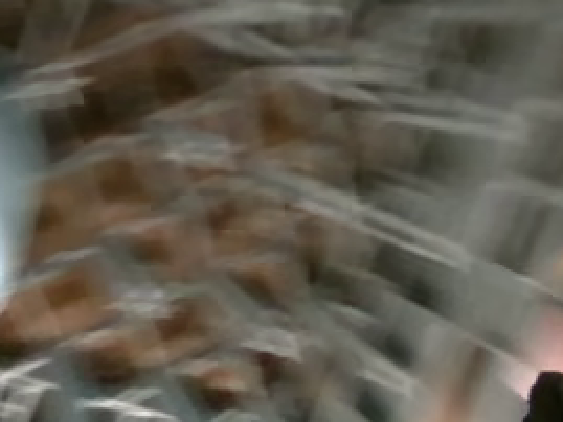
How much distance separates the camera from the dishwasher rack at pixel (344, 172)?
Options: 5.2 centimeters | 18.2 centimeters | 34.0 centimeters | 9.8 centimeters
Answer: 34.0 centimeters
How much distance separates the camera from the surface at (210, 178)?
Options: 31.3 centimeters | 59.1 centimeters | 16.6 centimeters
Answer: 31.3 centimeters
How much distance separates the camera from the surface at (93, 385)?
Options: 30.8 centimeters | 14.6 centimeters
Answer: 30.8 centimeters
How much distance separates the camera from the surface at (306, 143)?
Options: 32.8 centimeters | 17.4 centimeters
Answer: 32.8 centimeters
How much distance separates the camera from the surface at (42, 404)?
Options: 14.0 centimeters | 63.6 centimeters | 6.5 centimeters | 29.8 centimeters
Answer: 29.8 centimeters
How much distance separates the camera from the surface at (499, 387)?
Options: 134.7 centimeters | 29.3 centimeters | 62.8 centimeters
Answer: 29.3 centimeters
